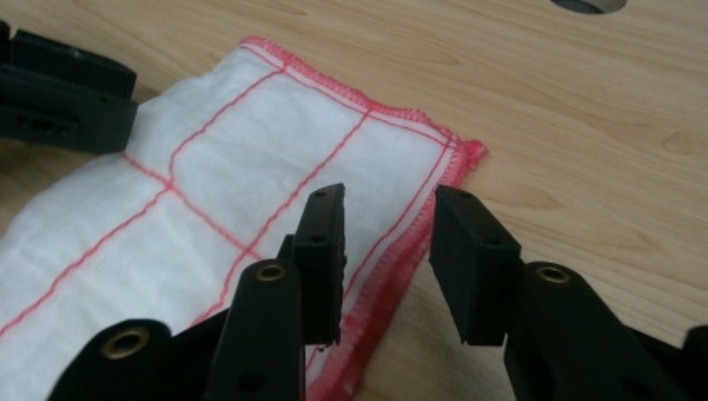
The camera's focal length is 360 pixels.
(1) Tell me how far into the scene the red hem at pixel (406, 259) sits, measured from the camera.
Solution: 5.1 in
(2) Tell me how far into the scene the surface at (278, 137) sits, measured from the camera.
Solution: 5.8 in
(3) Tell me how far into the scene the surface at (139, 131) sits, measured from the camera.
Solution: 6.0 in
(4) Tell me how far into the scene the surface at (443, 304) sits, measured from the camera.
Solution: 4.9 in
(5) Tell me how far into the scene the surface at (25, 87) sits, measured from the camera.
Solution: 4.7 in
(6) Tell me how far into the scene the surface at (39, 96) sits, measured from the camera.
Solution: 4.8 in
